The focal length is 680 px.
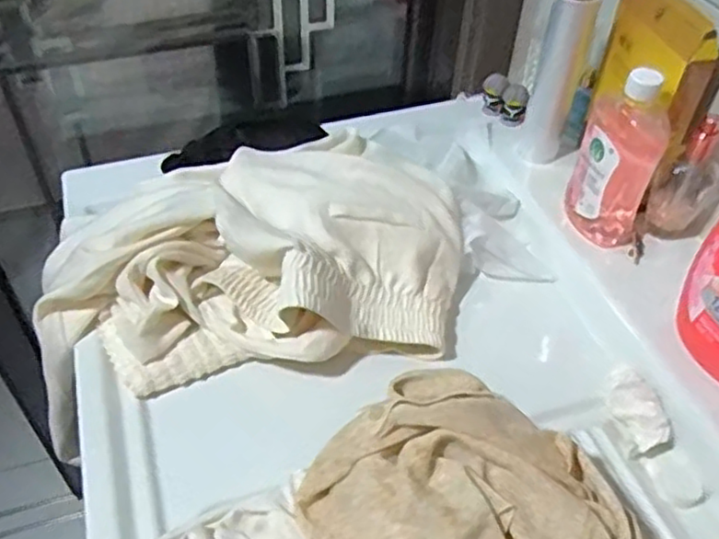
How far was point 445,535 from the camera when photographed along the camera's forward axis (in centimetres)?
42.4

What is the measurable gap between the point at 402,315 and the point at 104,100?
491 mm

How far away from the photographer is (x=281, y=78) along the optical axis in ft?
2.765

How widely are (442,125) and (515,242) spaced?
0.611 ft

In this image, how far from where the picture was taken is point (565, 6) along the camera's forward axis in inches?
27.28

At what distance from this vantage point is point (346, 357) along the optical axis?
62.7 cm

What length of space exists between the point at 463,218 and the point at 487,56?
26.9cm

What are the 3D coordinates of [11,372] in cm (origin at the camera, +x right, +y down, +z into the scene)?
(-55.6, 16.4, 106.1)

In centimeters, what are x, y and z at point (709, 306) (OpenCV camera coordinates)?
(30.0, 3.2, 59.2)

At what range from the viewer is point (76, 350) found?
0.608m

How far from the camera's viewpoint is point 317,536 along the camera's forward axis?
0.440 meters

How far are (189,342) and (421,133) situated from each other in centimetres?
39.1

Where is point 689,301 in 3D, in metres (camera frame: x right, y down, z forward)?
(0.294, 0.028, 0.616)

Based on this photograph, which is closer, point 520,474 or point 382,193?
point 520,474

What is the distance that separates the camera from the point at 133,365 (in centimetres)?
59.4

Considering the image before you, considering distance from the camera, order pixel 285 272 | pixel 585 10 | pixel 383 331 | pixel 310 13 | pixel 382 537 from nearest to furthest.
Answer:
pixel 382 537
pixel 285 272
pixel 383 331
pixel 585 10
pixel 310 13

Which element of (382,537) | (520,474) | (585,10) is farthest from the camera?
(585,10)

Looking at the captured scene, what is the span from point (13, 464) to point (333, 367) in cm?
116.1

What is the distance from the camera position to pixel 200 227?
2.107 ft

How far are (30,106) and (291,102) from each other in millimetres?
318

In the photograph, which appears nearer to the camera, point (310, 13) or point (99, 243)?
point (99, 243)

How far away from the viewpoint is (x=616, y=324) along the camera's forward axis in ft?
2.365

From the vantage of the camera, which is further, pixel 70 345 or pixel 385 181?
pixel 385 181
